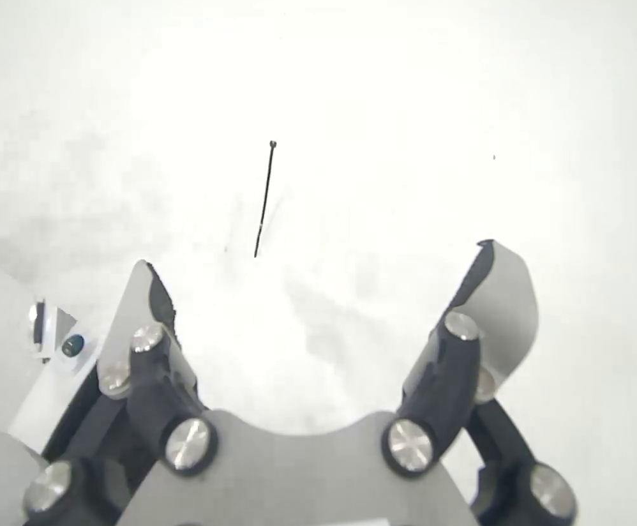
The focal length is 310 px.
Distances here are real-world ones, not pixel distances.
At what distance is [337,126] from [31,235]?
0.362m

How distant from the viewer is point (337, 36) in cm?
28.1

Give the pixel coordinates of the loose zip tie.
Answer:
(265,200)

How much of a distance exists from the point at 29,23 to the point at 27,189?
0.253 m

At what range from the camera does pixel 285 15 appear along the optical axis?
294 millimetres

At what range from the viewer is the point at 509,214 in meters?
0.228

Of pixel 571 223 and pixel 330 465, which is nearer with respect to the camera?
pixel 330 465

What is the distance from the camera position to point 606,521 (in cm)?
18.9

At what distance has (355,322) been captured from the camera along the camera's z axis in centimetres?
23.7

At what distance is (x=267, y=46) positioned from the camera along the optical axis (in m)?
0.294

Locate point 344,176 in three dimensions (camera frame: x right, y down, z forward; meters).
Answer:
(0.025, -0.080, 0.260)

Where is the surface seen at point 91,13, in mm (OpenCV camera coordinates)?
(-295, -326, 344)

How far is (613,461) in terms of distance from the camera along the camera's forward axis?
7.58 inches

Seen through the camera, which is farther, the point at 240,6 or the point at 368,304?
the point at 240,6

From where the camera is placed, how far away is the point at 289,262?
25.6cm

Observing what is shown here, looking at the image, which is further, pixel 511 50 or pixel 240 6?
pixel 240 6

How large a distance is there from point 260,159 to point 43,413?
78.2 centimetres

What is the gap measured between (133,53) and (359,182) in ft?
1.064
